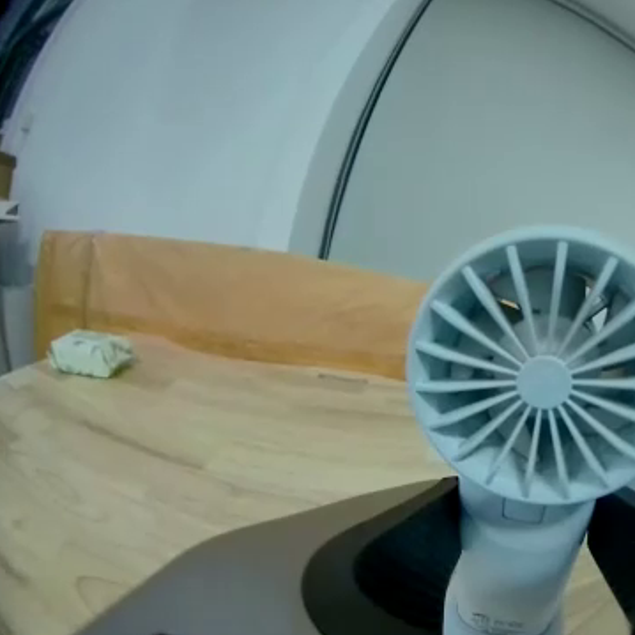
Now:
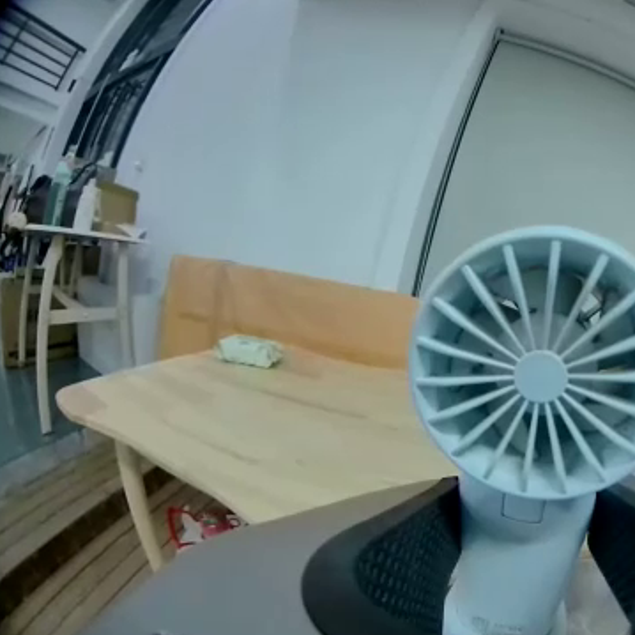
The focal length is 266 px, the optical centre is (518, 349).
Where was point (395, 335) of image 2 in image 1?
[290, 314]
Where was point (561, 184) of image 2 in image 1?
[519, 130]
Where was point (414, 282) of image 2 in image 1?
[322, 245]
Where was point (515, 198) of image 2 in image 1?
[460, 142]
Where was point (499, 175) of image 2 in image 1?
[441, 113]
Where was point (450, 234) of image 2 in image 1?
[371, 182]
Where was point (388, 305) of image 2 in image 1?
[274, 274]
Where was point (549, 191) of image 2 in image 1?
[503, 137]
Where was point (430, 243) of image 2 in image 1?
[345, 194]
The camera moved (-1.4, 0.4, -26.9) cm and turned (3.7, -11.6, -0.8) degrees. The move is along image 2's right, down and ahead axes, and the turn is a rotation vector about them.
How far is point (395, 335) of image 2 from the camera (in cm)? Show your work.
In image 1: (290, 314)
Lens distortion: too large to triangulate
Depth ≈ 91.3 cm
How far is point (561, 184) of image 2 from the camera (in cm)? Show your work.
In image 1: (519, 130)
Lens distortion: too large to triangulate
Depth ≈ 119.8 cm
